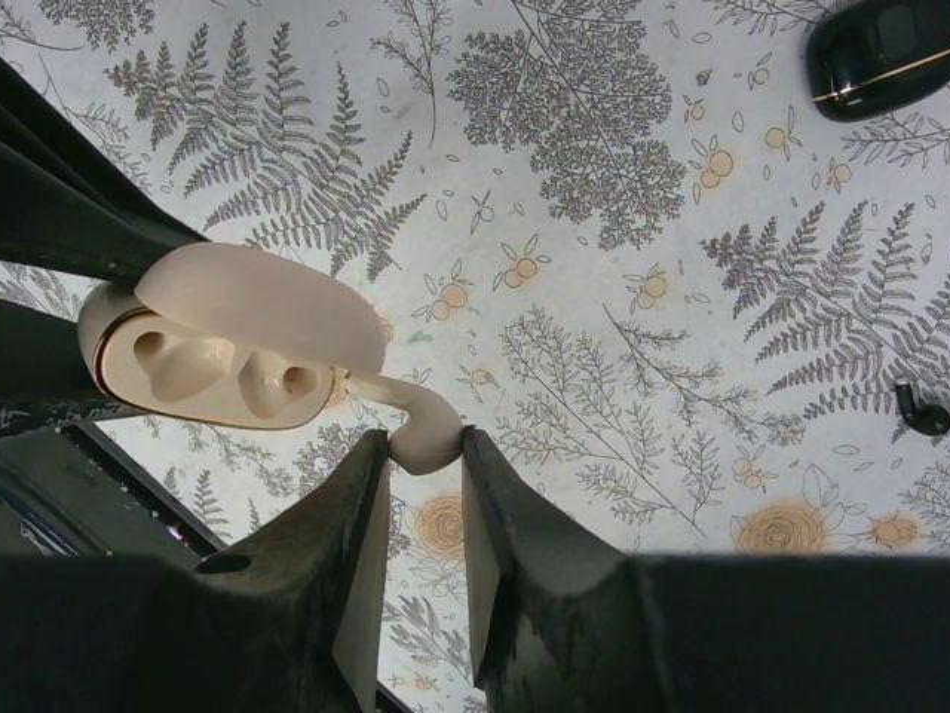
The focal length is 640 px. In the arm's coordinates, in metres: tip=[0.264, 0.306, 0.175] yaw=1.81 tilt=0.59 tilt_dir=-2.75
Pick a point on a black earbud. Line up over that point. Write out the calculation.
Black earbud: at (928, 416)
Where the gripper would land: (425, 442)
Offset right in the image ≈ 0.219 m
Offset up in the image ≈ -0.050 m (measured parallel to the ground, though from here the point appears above the landing spot)
Image right, in the arm's axes = (cos(yaw), sin(yaw)) = (cos(1.81), sin(1.81)) = (-0.237, 0.972)
Image up, in the arm's axes = (-sin(yaw), cos(yaw)) = (-0.972, -0.237)
Move = offset right * image right + offset up * image up = 0.219 * (-0.237, 0.972) + (-0.050) * (-0.972, -0.237) = (-0.003, 0.225) m
Goal = tip + move = (0.264, 0.306) + (-0.003, 0.225) = (0.261, 0.531) m
Length of the move = sqrt((-0.003)^2 + 0.225^2) = 0.225 m
Lined up already (within 0.02 m)? 0.225 >= 0.02, so no
